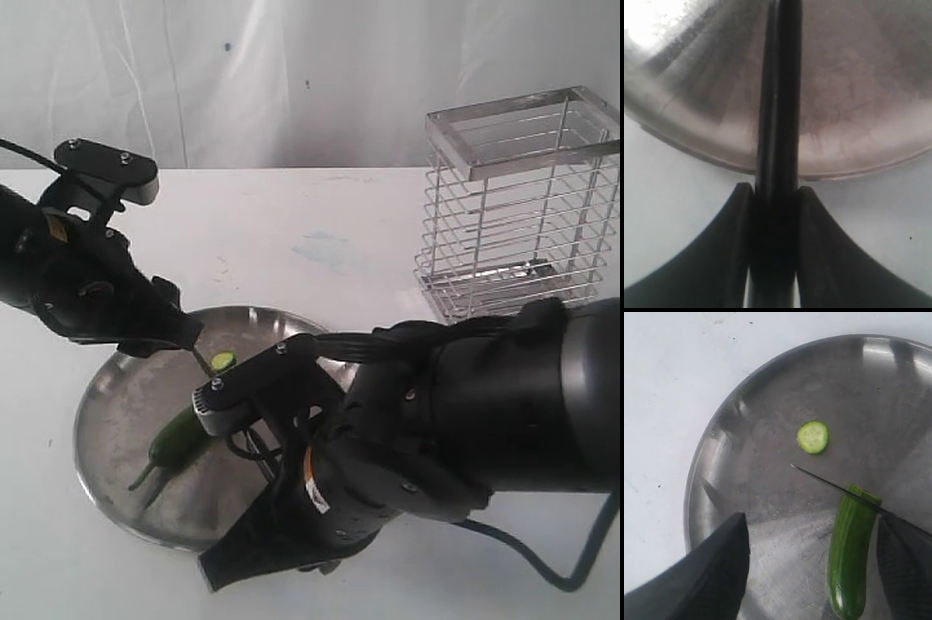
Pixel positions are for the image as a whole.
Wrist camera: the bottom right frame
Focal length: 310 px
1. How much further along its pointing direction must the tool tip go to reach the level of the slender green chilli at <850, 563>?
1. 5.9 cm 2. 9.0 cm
1. 5.9 cm
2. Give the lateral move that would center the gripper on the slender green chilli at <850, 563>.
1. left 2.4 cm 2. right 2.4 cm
2. right 2.4 cm
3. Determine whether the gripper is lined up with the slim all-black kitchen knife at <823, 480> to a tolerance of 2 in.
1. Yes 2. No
1. Yes
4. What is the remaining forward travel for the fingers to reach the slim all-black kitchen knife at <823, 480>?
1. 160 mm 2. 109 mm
2. 109 mm
